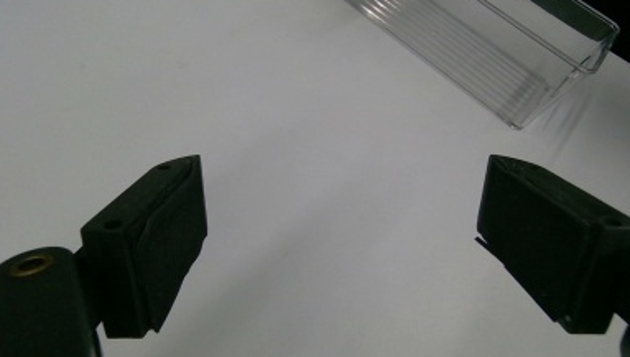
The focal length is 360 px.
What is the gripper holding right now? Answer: Nothing, it's empty.
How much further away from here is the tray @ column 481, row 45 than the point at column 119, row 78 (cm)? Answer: about 11.9 cm
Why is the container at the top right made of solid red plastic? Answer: It isn't red; the container is clear and see-through.
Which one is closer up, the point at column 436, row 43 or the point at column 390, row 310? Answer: the point at column 390, row 310
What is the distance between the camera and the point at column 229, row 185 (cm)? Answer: about 22.6 cm
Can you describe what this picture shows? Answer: Two open black gripper fingers are over a plain whitish surface, with a clear, ribbed plastic container partly in view at the top right.
